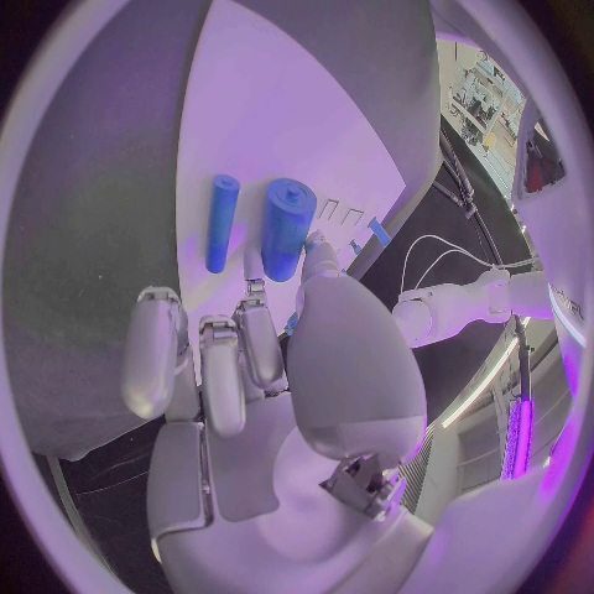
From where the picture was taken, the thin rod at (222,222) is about 8.1 cm away.
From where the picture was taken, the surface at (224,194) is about 7.2 cm away.
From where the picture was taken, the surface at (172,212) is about 7.2 cm away.
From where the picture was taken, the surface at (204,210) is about 8.3 cm away.
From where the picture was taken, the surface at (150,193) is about 5.7 cm away.
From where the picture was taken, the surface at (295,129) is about 7.9 cm away.
